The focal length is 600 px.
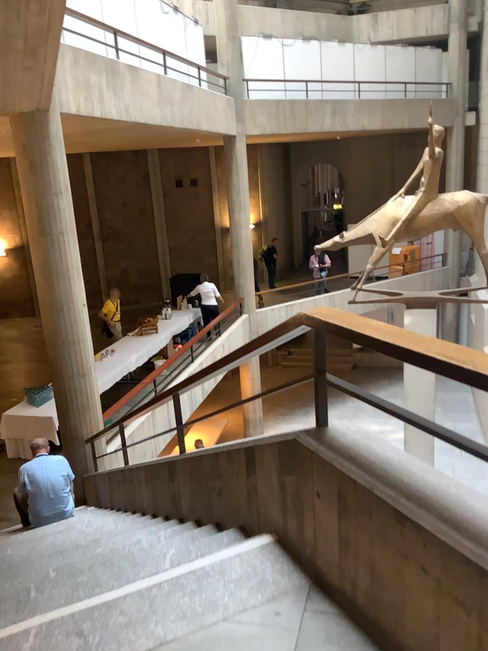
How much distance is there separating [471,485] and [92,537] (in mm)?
2756

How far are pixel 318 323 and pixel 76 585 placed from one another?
160cm

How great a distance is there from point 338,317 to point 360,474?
1.62 ft

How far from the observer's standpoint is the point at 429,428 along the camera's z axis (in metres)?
1.67

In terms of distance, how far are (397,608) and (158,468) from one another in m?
2.41

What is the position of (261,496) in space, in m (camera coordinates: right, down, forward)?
(0.07, 0.72, 2.54)

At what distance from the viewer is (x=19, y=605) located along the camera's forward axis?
8.25ft

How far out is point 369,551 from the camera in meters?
1.82

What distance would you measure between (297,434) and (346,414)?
0.65ft

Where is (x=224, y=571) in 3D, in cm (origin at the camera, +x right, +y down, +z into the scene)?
(-7, 92, 225)

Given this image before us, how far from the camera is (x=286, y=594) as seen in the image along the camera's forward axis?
2.10 m

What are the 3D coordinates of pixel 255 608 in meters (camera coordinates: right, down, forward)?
(0.04, 0.96, 2.05)

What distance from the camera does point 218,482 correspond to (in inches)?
120

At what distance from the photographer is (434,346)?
1604mm

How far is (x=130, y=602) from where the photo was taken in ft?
6.94

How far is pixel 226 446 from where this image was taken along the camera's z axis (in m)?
2.81

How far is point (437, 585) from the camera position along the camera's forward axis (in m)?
1.56
